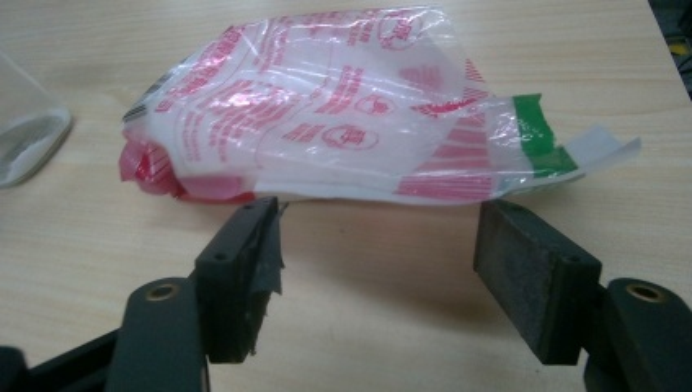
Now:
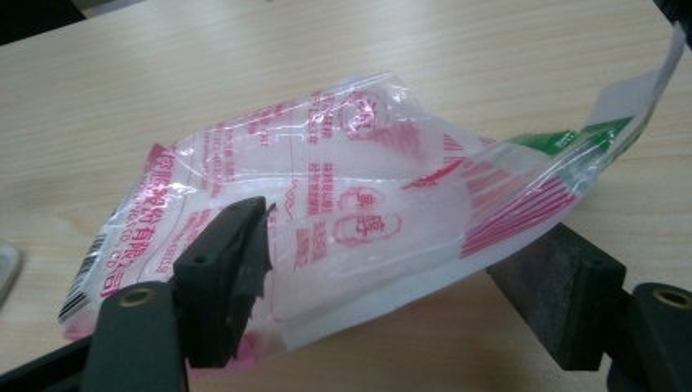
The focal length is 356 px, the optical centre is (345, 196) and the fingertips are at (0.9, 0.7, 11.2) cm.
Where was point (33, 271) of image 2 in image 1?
[82, 131]
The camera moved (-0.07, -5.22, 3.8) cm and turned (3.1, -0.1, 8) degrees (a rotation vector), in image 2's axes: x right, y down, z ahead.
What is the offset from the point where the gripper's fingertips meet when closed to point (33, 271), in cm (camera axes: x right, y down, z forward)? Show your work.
In image 1: (82, 131)
Lens distortion: small
Corrected for the turn = (82, 131) rotated by (-3.1, 0.1, -8) degrees = (79, 188)
Disparity in y = 188 − 271 = -83 px
Pixels from centre = 188 − 196 = -8 px
Depth = (focal length × move down − pixels from centre × move ahead) ÷ disparity = (356 × (-5.22) − (-8) × 3.8) ÷ (-83) = (-1858.32 − (-30.4)) ÷ (-83) = -1827.92 ÷ (-83) = 22.0 cm
Right of the camera ≈ -19.5 cm
Down from the camera ≈ 4.7 cm
Offset = (right, down, depth) − fingertips = (-19.5, 4.7, 22.0) − (0.9, 0.7, 11.2) = (-20.4, 4.0, 10.8) cm
Is that point where the fingertips would close? no
